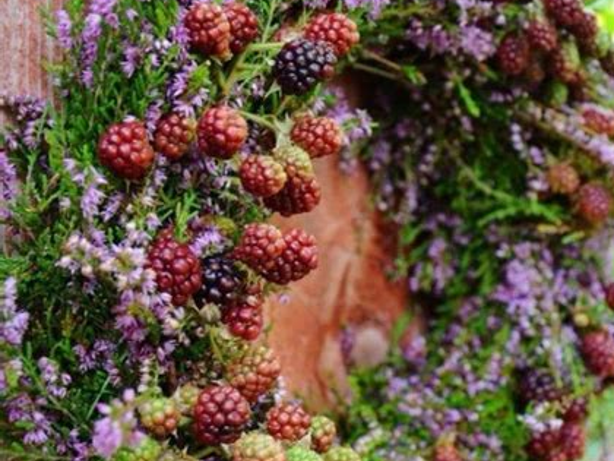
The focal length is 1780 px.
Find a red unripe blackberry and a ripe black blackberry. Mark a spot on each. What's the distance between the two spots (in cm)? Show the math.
Red unripe blackberry: at (174, 268), depth ≈ 45.5 cm
Ripe black blackberry: at (303, 65), depth ≈ 47.8 cm
Difference across the image ≈ 6.3 cm
Depth difference = 47.8 − 45.5 = 2.3 cm
Total distance = √(difference across the image² + depth difference²) = √(6.3² + 2.3²) = 6.7 cm
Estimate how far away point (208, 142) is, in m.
0.46
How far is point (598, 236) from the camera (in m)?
0.61
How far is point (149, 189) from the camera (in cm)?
46.4
